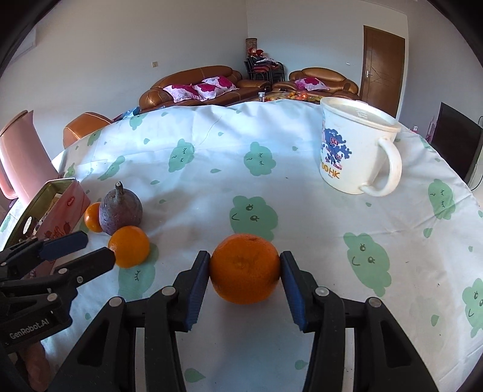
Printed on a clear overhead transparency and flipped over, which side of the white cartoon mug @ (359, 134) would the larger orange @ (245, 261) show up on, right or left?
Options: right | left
right
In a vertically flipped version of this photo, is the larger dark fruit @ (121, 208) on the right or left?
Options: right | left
left
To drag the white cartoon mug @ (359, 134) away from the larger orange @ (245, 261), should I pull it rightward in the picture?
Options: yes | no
yes
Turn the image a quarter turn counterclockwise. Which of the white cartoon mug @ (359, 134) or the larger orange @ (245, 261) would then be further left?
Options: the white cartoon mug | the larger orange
the white cartoon mug
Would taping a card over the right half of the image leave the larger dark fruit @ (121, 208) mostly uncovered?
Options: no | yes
yes
